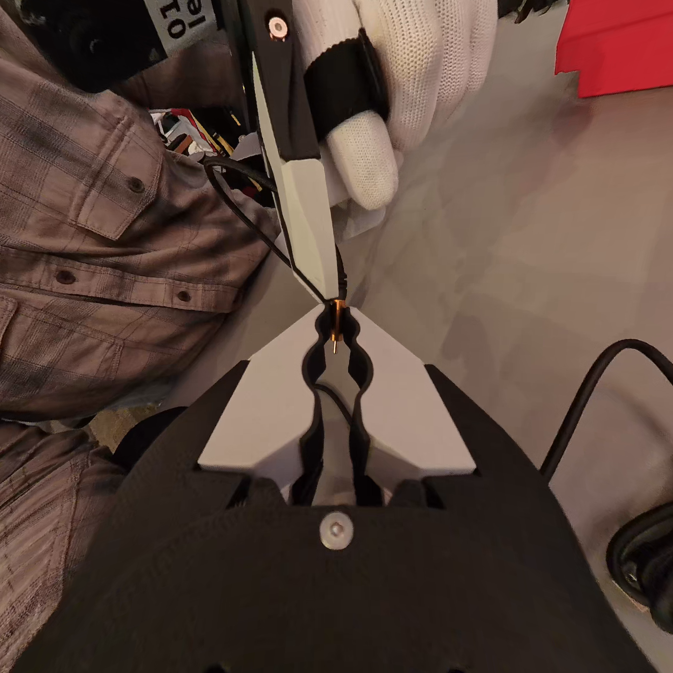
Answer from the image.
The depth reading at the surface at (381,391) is 8.4 centimetres.
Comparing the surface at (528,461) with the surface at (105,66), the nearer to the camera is the surface at (528,461).
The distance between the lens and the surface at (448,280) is 24.1 centimetres.
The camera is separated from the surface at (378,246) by 30.4 centimetres.
